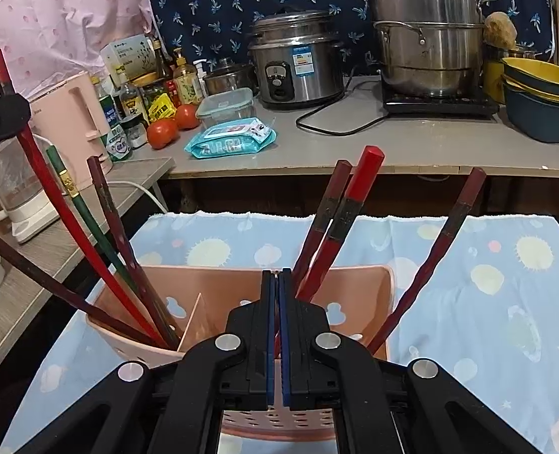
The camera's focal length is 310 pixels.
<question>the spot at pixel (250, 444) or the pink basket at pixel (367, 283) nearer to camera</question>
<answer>The pink basket at pixel (367, 283)</answer>
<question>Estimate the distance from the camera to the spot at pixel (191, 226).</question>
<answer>0.47 metres</answer>
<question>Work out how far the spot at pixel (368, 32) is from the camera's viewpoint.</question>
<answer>0.84 metres</answer>
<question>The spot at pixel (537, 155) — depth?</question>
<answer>0.43 metres</answer>
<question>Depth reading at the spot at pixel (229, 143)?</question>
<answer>0.62 metres</answer>
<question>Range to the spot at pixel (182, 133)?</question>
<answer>0.82 metres</answer>
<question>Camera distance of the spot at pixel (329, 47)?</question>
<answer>0.70 metres</answer>
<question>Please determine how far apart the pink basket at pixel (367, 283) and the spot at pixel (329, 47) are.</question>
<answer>0.72 metres</answer>
